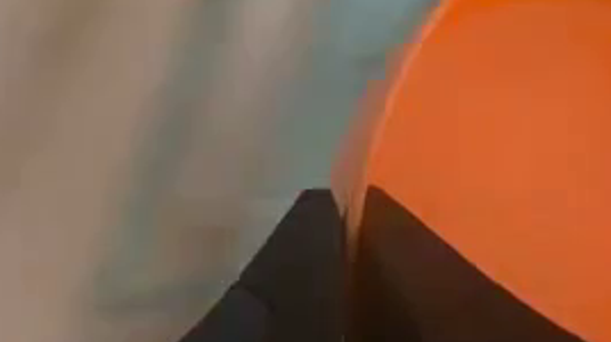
Operator: Compute the depth of the spot at pixel (110, 51) in camera coordinates. Tell me briefly.
Robot: 16.4 inches, roughly.
Operator: I'd like the distance from the camera to the spot at pixel (229, 213). Tell me briefly.
Robot: Roughly 17.4 inches from the viewpoint.
Operator: Checking: how far is the spot at pixel (28, 256) from my camera right now? Answer in a sentence.
Robot: The camera is 14.3 inches from the spot at pixel (28, 256).
